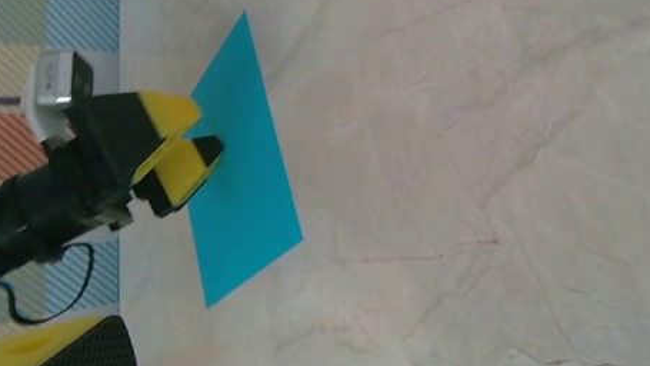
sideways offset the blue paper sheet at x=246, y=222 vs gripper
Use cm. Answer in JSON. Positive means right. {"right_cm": -12.0}
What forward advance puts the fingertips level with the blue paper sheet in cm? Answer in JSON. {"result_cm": 29.5}
